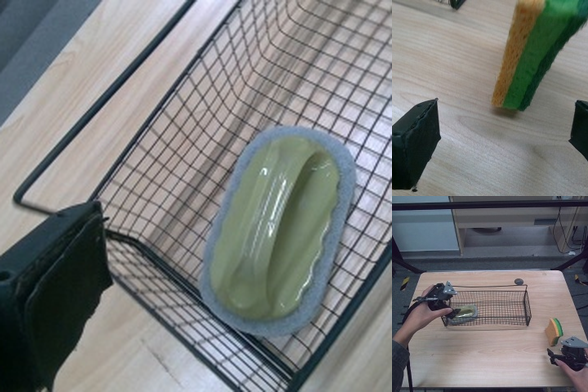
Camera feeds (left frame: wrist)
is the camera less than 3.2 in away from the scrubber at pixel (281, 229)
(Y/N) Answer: N
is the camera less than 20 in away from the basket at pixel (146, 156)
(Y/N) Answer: Y
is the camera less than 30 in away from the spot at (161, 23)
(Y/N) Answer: Y
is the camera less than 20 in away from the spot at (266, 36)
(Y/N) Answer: Y
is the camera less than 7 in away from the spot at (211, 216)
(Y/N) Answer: N
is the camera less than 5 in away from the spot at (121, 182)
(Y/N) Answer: N
